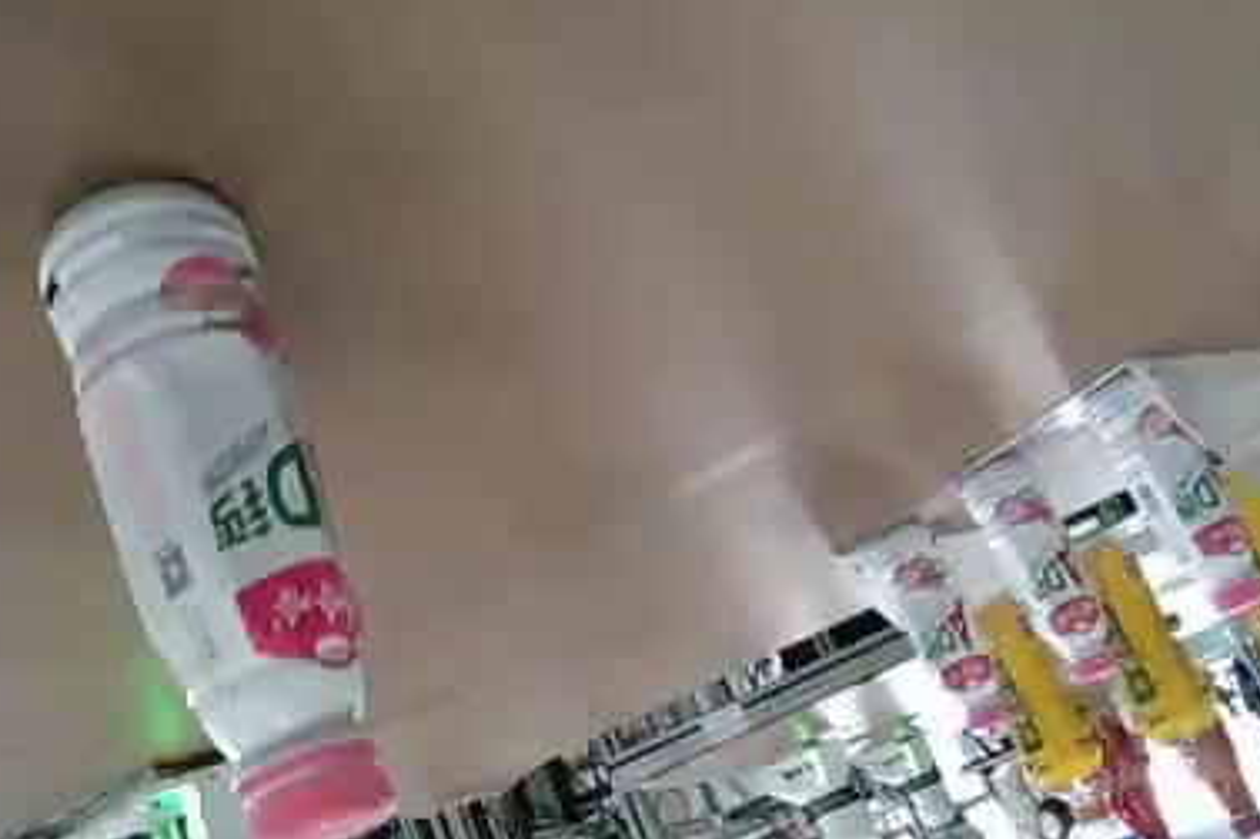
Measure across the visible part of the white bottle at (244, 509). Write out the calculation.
Actual size: about 5.7 cm
Edges: (119, 547), (315, 489)
Apparent size = sqrt((315 - 119)^2 + (547 - 489)^2) = 204 px
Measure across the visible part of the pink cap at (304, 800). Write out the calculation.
Actual size: about 3.9 cm
Edges: (247, 819), (387, 773)
Apparent size = sqrt((387 - 247)^2 + (819 - 773)^2) = 147 px
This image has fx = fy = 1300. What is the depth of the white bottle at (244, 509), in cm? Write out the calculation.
Distance from the camera = focal length * actual size / apparent size = 1300 * 5.7 / 204 = 36.3 cm
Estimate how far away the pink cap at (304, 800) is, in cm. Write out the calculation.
Distance from the camera = focal length * actual size / apparent size = 1300 * 3.9 / 147 = 34.5 cm
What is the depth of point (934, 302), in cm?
72.3
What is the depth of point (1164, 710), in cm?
107.7
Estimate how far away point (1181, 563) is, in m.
0.98
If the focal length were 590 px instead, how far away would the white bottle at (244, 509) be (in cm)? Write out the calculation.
Distance from the camera = focal length * actual size / apparent size = 590 * 5.7 / 204 = 16.5 cm
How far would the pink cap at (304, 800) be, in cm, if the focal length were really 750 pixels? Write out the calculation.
Distance from the camera = focal length * actual size / apparent size = 750 * 3.9 / 147 = 19.9 cm
